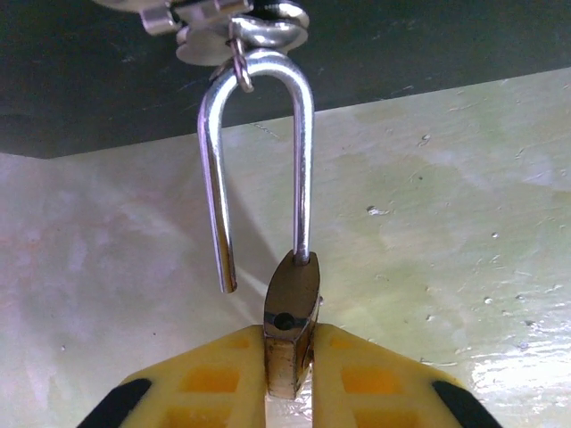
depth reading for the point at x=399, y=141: 10.7cm
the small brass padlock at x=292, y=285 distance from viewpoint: 8.9cm
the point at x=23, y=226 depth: 14.8cm
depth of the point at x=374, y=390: 7.1cm
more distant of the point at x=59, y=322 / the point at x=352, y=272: The point at x=59, y=322
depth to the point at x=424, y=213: 10.5cm
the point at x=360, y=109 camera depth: 10.9cm
